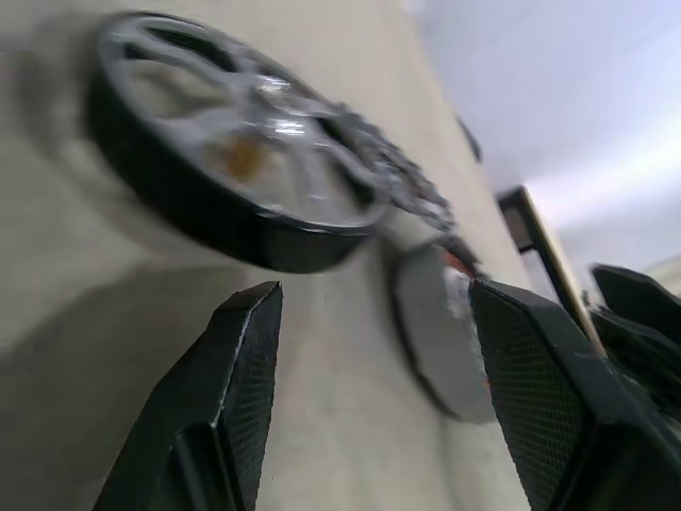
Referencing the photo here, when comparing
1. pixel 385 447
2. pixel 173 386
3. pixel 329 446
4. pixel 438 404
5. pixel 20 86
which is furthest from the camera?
pixel 438 404

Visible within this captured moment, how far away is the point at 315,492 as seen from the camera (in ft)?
0.337

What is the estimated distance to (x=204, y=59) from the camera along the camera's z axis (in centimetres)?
11.8

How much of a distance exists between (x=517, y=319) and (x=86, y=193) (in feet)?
0.292

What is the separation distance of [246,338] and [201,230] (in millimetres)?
32

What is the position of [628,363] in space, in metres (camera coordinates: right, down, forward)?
(0.142, 0.053, 0.206)

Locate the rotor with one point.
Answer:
[235, 181]

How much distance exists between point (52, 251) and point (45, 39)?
0.053m

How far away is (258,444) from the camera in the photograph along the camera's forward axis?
0.253ft

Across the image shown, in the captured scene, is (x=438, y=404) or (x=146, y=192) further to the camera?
(x=438, y=404)

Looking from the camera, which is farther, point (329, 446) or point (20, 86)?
point (329, 446)

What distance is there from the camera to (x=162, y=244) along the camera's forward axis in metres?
0.095

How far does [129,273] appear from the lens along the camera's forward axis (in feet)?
0.282

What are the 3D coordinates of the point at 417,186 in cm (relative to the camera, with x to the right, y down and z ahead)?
(4.0, -3.7, 22.1)

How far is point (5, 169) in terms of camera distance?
0.250ft

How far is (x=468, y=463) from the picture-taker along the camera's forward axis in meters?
0.184

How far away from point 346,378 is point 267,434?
1.87 inches

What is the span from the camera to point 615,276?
0.763ft
